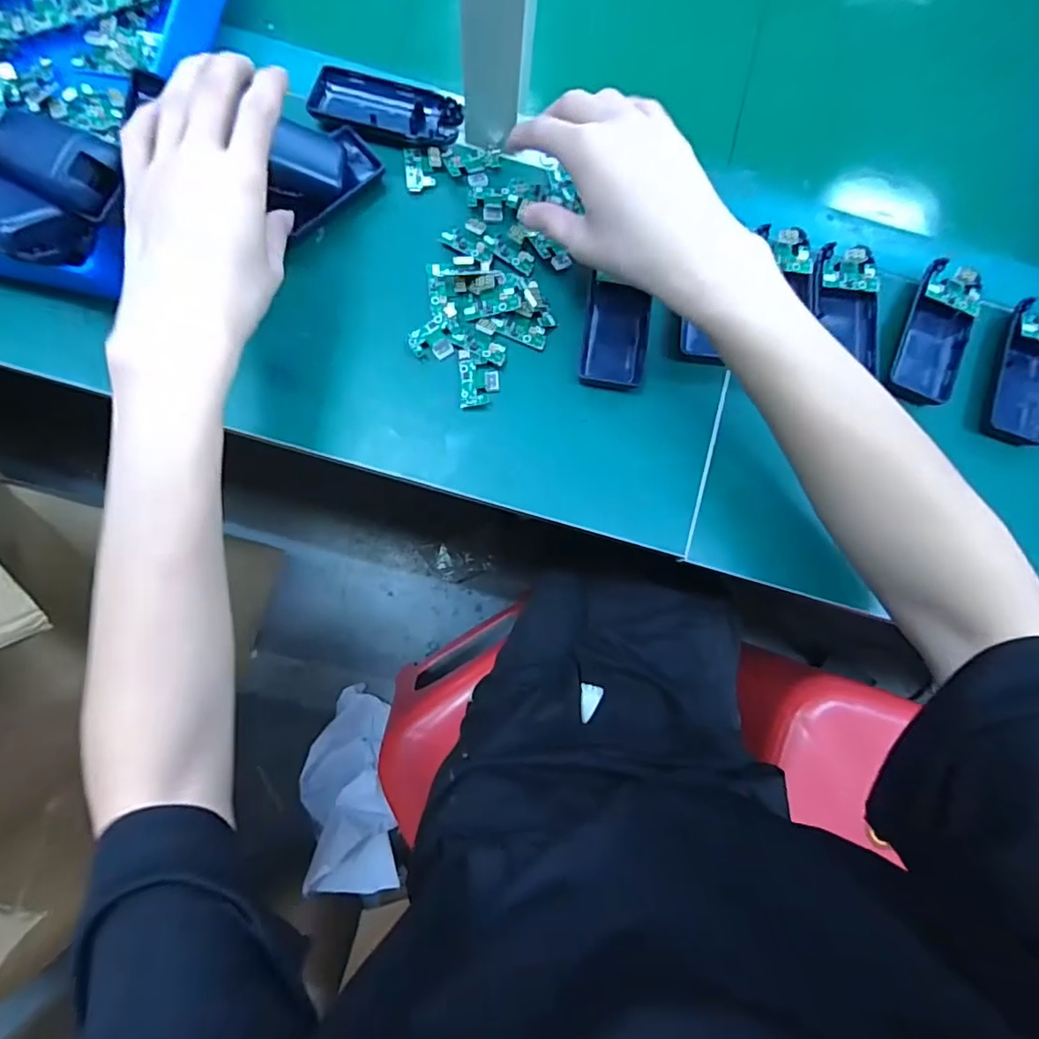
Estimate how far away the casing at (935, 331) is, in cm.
37.0
